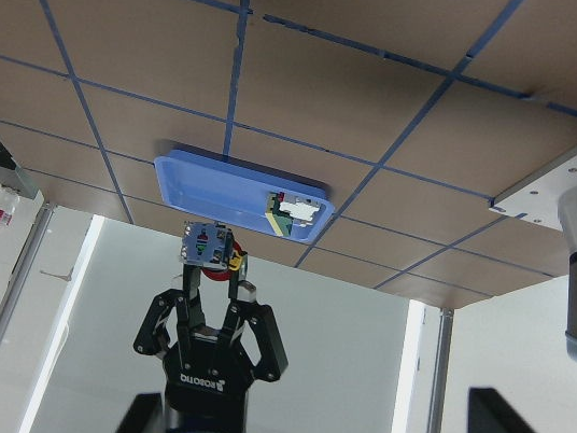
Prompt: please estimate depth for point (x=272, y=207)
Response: 95.1 cm.

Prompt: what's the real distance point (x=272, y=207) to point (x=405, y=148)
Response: 31.9 cm.

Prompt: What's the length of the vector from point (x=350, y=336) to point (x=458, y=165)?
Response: 190.6 cm.

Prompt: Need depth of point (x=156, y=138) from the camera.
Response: 86.0 cm.

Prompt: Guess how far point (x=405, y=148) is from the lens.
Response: 71.2 cm.

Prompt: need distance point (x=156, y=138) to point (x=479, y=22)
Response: 56.4 cm.

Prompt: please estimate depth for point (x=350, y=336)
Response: 250.6 cm.

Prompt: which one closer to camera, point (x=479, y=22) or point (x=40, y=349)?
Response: Point (x=479, y=22).

